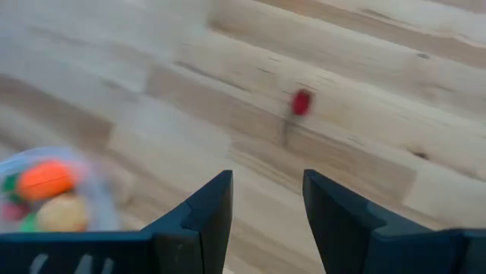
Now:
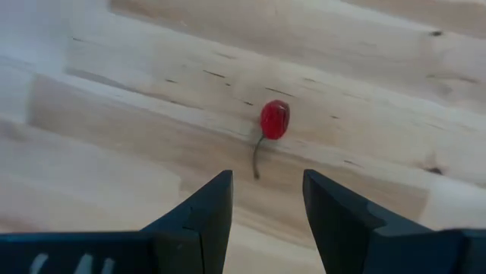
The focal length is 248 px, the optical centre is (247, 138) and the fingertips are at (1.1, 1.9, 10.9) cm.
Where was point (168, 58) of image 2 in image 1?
[237, 59]
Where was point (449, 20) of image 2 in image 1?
[433, 48]
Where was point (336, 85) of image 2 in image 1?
[348, 85]
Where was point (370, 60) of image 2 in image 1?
[373, 70]
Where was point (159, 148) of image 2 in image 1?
[221, 116]
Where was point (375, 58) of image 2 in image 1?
[377, 69]
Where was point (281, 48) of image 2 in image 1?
[312, 57]
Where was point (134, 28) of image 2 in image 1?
[218, 39]
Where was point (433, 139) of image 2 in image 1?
[420, 131]
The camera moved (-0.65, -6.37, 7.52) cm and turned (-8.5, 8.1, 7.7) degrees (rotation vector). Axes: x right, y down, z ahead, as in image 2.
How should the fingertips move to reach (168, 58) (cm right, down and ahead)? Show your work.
Same point in image 1: (237, 59)
Lens distortion: small
With the camera's turn undone = (237, 59) rotated by (8.5, -8.1, -7.7) degrees = (186, 19)
Parallax in y = 19 − 58 = -39 px
Pixels from centre = 19 − 138 = -119 px
Depth = (focal length × move down − pixels from centre × move ahead) ÷ parallax = (248 × (-6.37) − (-119) × 7.52) ÷ (-39) = (-1579.76 − (-894.88)) ÷ (-39) = -684.88 ÷ (-39) = 17.6 cm
Right of the camera = (x − centre x) × depth ÷ focal length = (168 − 247) × 17.6 ÷ 248 = -5.6 cm
Down from the camera = (y − centre y) × depth ÷ focal length = (58 − 138) × 17.6 ÷ 248 = -5.7 cm
From the fingertips = (right, down, depth) − fingertips = (-5.6, -5.7, 17.6) − (1.1, 1.9, 10.9) = (-6.7, -7.6, 6.7) cm
Would the fingertips close on that exact spot? no
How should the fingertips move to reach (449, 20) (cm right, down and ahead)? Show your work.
Same point in image 1: (433, 48)
Lens distortion: small
With the camera's turn undone = (433, 48) rotated by (8.5, -8.1, -7.7) degrees = (379, -8)
Parallax in x = 379 − 449 = -70 px
Pixels from centre = 379 − 247 = 132 px
Depth = (focal length × move right − pixels from centre × move ahead) ÷ parallax = (248 × (-0.65) − 132 × 7.52) ÷ (-70) = (-161.2 − 992.64) ÷ (-70) = -1153.84 ÷ (-70) = 16.5 cm
Right of the camera ≈ 13.7 cm
Down from the camera ≈ -7.9 cm
From the fingertips = (right, down, depth) − fingertips = (13.7, -7.9, 16.5) − (1.1, 1.9, 10.9) = (12.6, -9.8, 5.6) cm
Would the fingertips close on that exact spot? no
